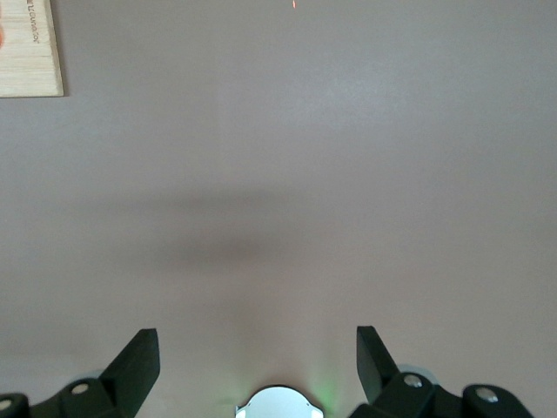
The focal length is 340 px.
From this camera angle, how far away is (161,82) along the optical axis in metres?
0.593

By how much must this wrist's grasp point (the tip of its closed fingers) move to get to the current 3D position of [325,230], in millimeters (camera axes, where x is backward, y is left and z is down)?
(-476, -97, -22)

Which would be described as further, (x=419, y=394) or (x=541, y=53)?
(x=541, y=53)

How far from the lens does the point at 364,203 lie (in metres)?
0.626

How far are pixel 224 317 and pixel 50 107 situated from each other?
1.690ft

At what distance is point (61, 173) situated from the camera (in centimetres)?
63.4

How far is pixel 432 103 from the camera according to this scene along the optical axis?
58.5 centimetres

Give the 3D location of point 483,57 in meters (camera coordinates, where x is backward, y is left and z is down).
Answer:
(-0.566, -0.344, -0.259)

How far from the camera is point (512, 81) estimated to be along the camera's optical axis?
0.572 meters

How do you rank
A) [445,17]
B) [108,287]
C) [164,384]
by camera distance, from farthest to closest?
[164,384], [108,287], [445,17]

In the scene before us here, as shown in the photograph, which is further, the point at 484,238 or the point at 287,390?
the point at 287,390

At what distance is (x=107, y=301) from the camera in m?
0.687

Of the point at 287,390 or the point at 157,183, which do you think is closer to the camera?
the point at 157,183

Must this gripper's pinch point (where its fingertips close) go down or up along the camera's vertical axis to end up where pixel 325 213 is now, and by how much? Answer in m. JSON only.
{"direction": "up", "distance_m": 0.053}

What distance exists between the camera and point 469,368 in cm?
69.0

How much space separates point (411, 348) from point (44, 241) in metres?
0.769

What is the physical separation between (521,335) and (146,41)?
0.905m

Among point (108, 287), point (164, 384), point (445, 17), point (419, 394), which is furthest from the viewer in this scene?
point (164, 384)

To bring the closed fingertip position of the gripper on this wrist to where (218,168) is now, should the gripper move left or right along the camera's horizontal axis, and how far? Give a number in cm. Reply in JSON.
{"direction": "left", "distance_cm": 10.3}

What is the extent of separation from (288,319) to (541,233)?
1.669 ft

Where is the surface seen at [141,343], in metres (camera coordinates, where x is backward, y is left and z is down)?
(-0.137, 0.057, 0.054)

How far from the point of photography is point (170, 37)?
57.8 cm

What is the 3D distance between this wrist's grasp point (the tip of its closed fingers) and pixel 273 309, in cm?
53.3

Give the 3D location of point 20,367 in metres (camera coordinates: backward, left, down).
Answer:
(-0.727, 0.566, 0.341)

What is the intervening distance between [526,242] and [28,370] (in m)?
1.061

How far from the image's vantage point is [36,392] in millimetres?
740

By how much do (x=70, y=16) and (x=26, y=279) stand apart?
51.4 centimetres
